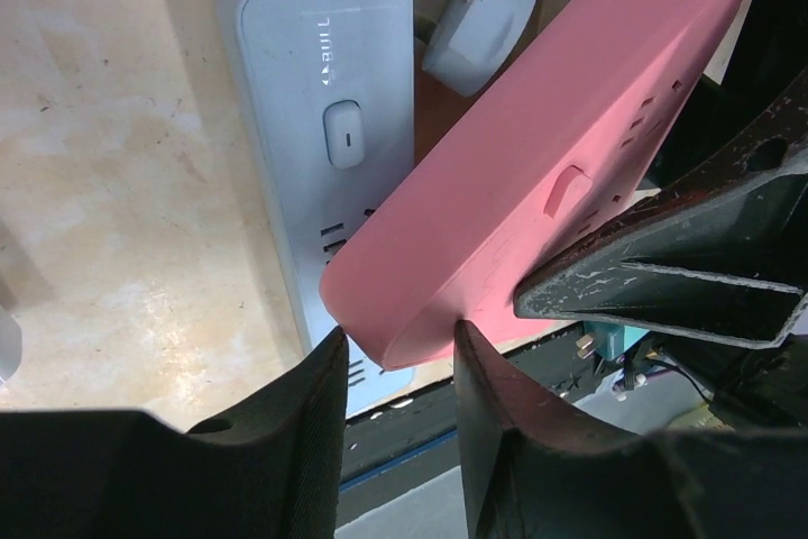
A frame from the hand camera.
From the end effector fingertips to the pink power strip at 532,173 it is 0.06 m.
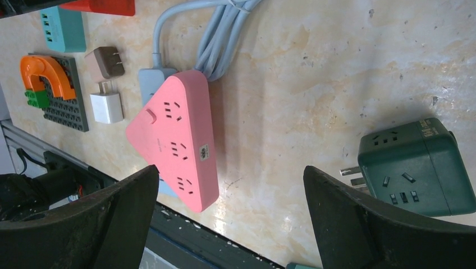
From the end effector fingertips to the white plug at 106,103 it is 0.28 m.
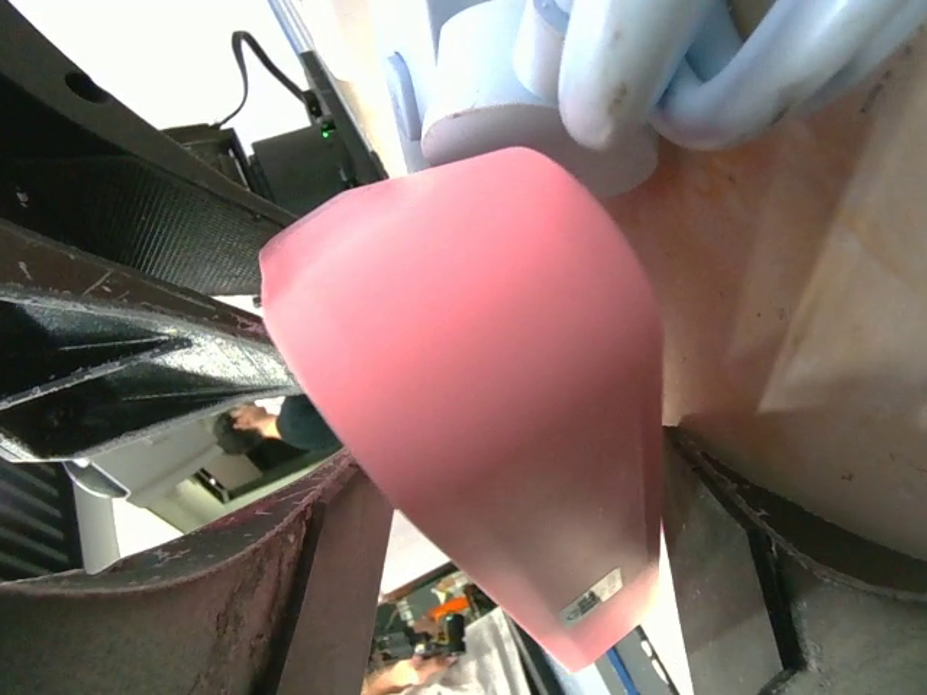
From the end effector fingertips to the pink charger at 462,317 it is 0.08 m.
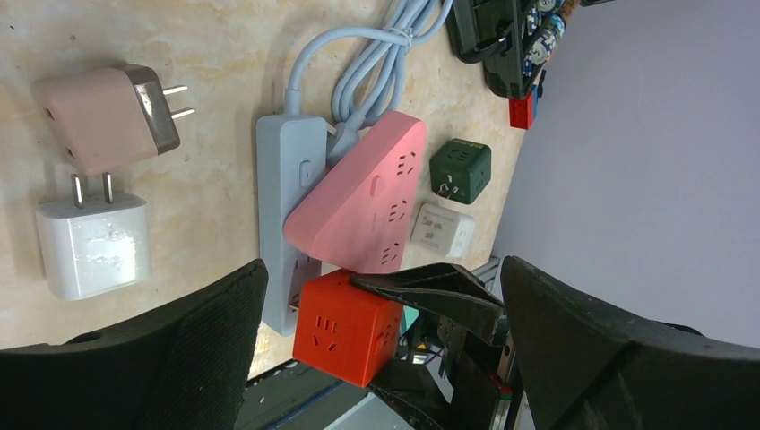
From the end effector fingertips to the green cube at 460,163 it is 0.33 m.
